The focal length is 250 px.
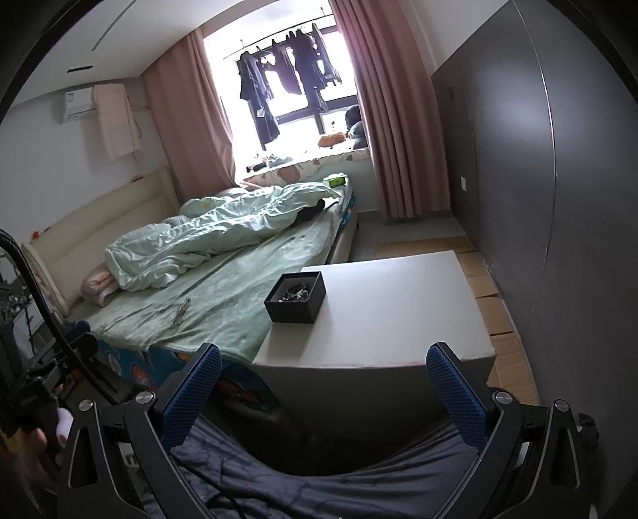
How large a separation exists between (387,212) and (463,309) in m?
1.61

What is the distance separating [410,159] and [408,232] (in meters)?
0.56

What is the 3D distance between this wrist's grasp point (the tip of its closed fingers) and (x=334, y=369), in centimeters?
28.2

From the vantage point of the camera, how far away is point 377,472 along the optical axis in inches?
9.20

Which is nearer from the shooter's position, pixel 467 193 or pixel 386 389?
pixel 386 389

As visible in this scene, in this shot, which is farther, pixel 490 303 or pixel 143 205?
pixel 143 205

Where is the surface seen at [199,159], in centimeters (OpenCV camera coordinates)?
(-117.9, -111.0, 196.5)

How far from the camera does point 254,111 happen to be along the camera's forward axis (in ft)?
6.59

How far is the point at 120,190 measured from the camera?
168.7 cm

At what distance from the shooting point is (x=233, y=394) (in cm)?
53.0

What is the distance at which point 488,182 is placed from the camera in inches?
36.39

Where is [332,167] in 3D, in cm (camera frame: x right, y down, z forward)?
(8.0, -88.8, 190.5)

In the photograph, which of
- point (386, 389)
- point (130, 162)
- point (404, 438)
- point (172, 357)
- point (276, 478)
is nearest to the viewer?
point (276, 478)

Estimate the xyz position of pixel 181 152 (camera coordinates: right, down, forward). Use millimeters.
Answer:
(-1433, -1244, 1966)

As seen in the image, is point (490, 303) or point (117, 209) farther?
point (117, 209)

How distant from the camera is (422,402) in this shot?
38.5cm

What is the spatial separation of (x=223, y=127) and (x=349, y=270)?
1.95m

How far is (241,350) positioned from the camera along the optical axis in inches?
18.91

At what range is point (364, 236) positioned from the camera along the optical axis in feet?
6.11

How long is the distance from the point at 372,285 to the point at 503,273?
78.1cm

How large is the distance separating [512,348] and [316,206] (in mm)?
1066

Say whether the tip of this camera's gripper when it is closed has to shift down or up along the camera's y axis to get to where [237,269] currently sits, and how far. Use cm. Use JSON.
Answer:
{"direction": "up", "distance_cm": 5.7}

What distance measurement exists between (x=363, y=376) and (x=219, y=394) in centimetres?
39.5

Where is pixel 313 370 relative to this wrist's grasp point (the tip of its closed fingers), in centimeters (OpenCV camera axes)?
(-1.7, 12.6, 26.9)

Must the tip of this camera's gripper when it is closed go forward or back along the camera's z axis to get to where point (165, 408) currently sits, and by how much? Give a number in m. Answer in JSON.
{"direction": "back", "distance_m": 0.069}

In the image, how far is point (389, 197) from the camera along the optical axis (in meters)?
1.81

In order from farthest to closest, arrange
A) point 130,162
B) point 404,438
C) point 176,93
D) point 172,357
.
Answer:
point 130,162, point 176,93, point 172,357, point 404,438
